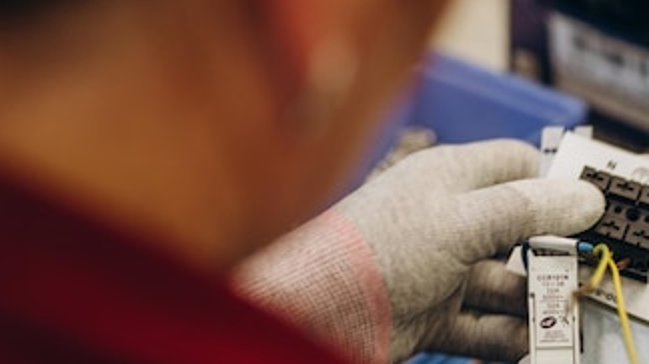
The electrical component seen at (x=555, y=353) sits 1.022 metres from the camera.
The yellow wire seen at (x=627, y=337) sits 1.032 metres from the camera.
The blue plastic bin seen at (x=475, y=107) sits 1.514 metres from the camera.
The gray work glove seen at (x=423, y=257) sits 1.050 metres from the camera.
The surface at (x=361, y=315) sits 1.040 metres from the camera.
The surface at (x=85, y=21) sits 0.666 metres from the camera.
